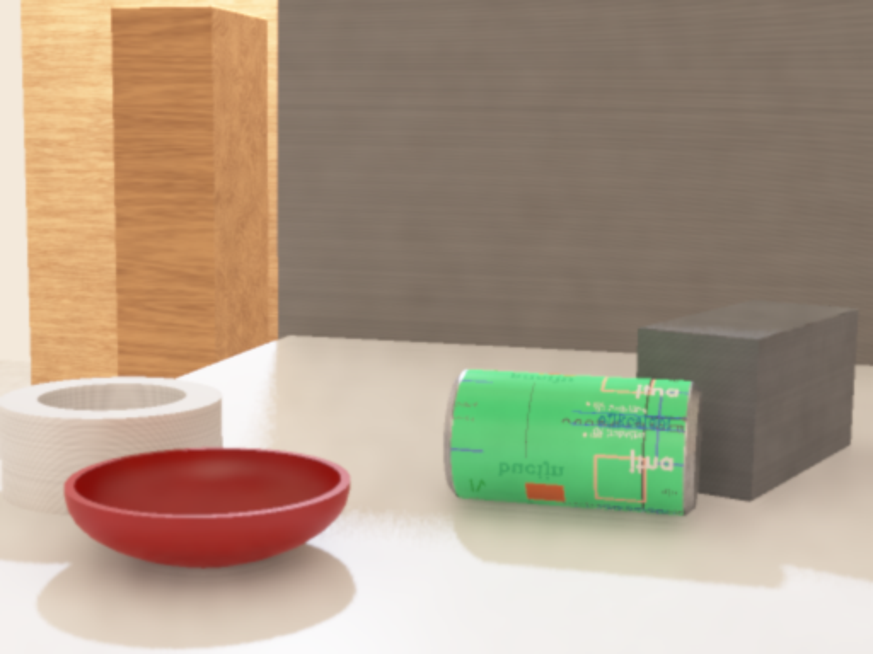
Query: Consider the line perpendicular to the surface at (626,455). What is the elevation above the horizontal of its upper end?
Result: about 4 degrees
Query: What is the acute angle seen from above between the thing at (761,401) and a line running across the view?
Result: about 56 degrees
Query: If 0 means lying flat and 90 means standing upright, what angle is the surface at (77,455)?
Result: about 90 degrees
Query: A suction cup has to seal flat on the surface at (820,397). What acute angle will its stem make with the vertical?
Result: about 90 degrees
